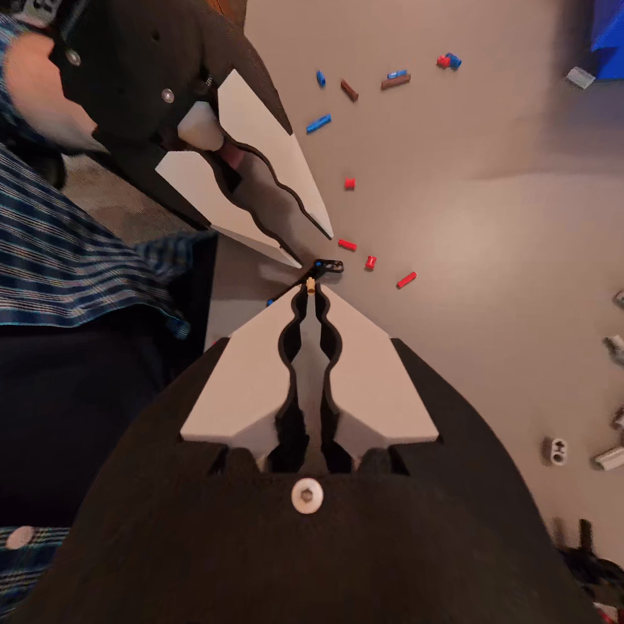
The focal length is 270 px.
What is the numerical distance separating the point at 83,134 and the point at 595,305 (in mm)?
384

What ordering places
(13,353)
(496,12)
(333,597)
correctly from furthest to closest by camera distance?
(496,12), (13,353), (333,597)

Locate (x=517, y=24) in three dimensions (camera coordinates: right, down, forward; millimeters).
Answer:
(168, -234, 217)

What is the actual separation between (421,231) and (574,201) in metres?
0.102

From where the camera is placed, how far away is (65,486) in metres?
0.177

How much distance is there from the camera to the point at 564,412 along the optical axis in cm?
16.9

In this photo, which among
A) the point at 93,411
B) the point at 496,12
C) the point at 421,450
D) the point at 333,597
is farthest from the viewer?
the point at 496,12

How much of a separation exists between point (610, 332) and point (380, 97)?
250mm

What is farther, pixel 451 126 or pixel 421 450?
pixel 451 126

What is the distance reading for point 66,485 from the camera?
0.177m

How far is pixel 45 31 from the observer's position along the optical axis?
12.0 centimetres

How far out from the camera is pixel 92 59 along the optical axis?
128 millimetres

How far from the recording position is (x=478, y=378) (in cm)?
18.3

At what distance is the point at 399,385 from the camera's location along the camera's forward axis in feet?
0.252

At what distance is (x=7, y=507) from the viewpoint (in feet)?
0.503

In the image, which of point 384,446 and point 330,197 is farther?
point 330,197

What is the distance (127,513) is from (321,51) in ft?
1.177

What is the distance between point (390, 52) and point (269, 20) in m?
0.142

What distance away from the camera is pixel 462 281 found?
19.5cm

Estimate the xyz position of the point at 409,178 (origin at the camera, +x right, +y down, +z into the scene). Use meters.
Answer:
(0.080, -0.109, 0.217)

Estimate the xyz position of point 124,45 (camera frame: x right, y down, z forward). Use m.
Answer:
(-0.090, -0.128, 0.127)

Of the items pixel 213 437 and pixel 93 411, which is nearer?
pixel 213 437

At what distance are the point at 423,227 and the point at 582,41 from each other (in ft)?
0.602
